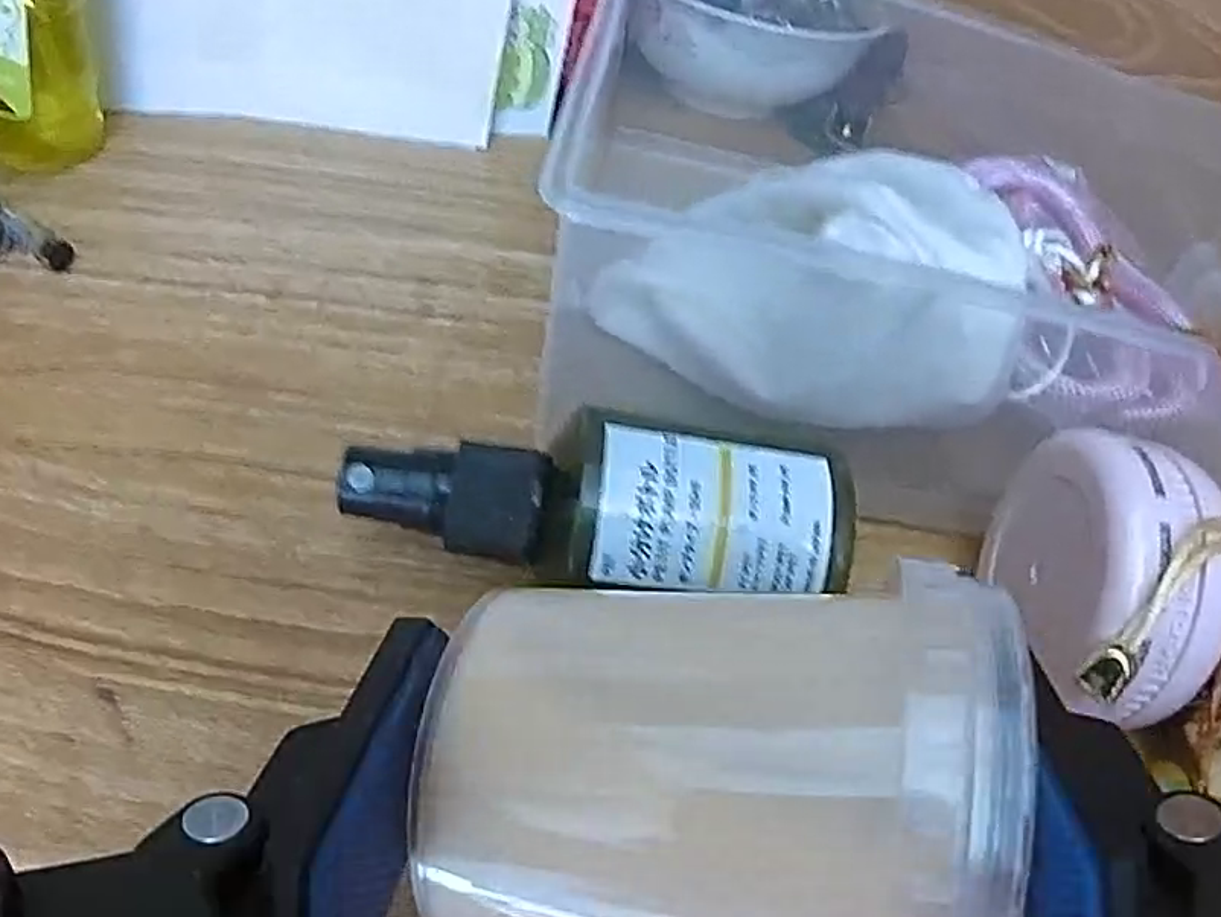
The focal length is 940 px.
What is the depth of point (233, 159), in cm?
25.7
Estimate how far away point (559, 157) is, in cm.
16.5
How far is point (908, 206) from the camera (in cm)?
20.8
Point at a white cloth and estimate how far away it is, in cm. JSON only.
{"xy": [769, 320], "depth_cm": 17.5}
